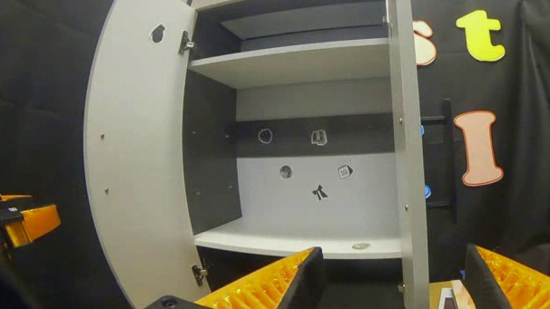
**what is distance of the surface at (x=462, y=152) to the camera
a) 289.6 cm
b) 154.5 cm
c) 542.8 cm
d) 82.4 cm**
d

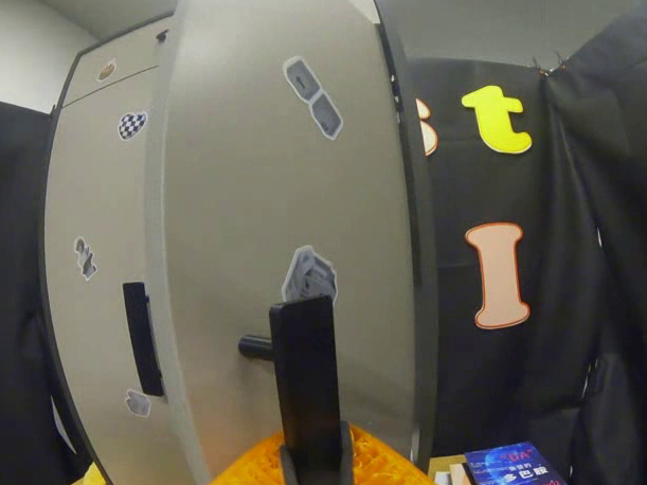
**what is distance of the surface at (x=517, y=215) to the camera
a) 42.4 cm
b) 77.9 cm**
b

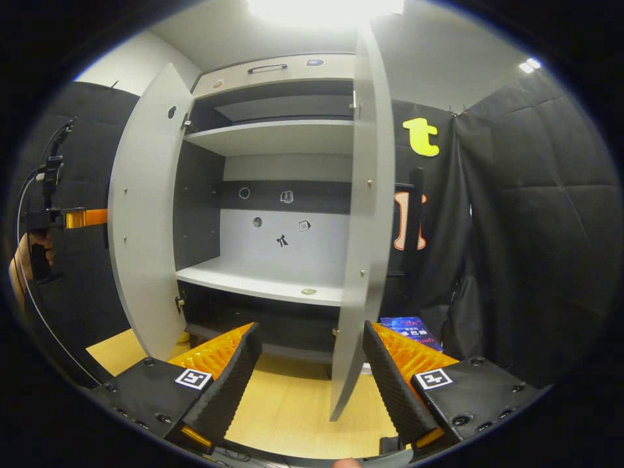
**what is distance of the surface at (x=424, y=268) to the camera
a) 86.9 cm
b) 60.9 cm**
a

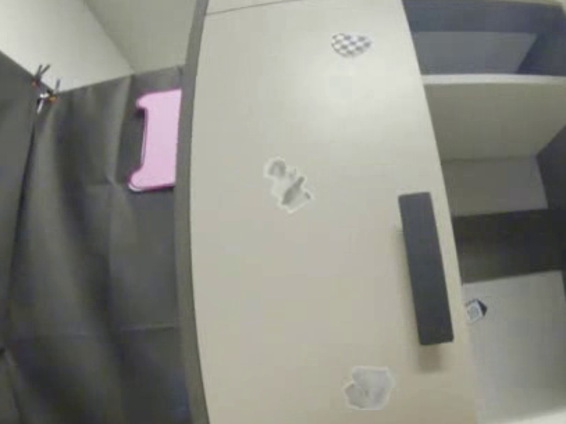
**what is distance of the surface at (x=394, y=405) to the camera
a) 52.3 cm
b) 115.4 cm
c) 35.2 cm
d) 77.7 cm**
c

